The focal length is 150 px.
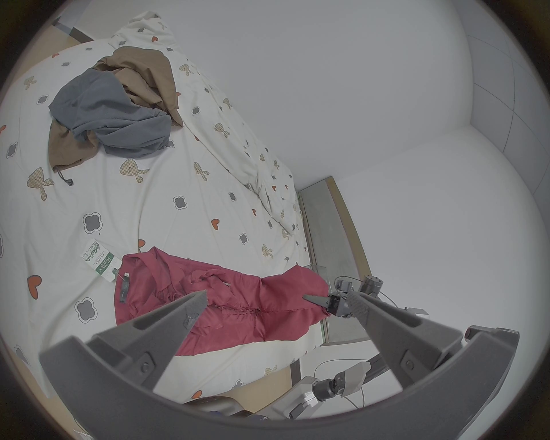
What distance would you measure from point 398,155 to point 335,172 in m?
0.799

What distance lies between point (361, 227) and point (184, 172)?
1.370m

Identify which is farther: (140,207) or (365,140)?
(365,140)

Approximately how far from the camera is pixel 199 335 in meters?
0.280

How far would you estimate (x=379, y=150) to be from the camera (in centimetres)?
125.3

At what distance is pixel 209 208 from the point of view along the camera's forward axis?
504mm

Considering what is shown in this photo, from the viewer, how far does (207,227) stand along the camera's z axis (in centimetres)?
46.7

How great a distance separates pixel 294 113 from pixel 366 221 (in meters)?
1.102

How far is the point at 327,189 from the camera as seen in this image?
57.57 inches

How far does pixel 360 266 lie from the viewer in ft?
3.285

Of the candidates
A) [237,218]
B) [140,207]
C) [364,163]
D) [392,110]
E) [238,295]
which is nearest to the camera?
[140,207]

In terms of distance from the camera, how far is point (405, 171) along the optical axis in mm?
1204

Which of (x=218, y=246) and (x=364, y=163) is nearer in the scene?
(x=218, y=246)

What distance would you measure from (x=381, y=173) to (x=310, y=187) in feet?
2.638

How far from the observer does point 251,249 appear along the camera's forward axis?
0.619m

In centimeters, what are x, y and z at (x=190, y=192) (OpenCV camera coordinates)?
(-28.1, -9.7, 45.3)

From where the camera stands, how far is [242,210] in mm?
668

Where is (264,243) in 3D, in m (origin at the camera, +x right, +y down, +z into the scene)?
(-0.052, 0.110, 0.715)

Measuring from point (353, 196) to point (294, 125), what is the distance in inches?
35.72

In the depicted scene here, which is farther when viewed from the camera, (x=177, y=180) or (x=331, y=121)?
(x=331, y=121)

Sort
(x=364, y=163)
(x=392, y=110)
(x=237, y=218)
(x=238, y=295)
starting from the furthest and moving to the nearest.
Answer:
(x=364, y=163), (x=392, y=110), (x=237, y=218), (x=238, y=295)

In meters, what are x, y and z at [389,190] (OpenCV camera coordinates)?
(1.137, -0.301, 1.233)

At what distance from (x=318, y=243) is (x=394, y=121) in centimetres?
134.9
